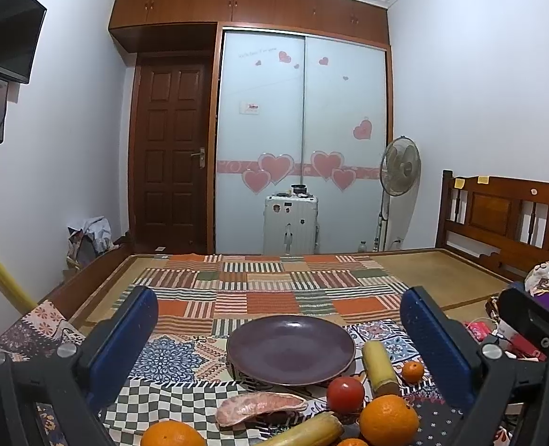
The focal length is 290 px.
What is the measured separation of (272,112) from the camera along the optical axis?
7.312 ft

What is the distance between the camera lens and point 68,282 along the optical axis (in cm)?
76.7

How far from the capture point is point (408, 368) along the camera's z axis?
0.344 m

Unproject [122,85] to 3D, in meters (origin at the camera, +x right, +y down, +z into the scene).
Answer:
(-1.580, -1.387, 2.454)

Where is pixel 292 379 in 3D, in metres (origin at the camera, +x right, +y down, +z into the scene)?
(0.023, 0.211, 0.349)

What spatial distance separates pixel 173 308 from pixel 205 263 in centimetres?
47.4

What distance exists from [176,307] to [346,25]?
2556 mm

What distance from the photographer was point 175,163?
2.753 meters

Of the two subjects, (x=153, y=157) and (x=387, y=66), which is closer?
(x=387, y=66)

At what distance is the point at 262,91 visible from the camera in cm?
218.6

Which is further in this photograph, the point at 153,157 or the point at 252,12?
the point at 153,157

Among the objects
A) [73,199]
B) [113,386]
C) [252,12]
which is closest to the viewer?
[113,386]

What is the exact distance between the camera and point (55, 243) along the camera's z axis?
1494 millimetres

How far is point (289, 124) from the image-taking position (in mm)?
2263

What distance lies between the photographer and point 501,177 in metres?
1.172

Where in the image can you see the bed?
(539,227)

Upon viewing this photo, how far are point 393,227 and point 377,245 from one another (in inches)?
9.18

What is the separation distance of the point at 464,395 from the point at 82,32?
2448 millimetres
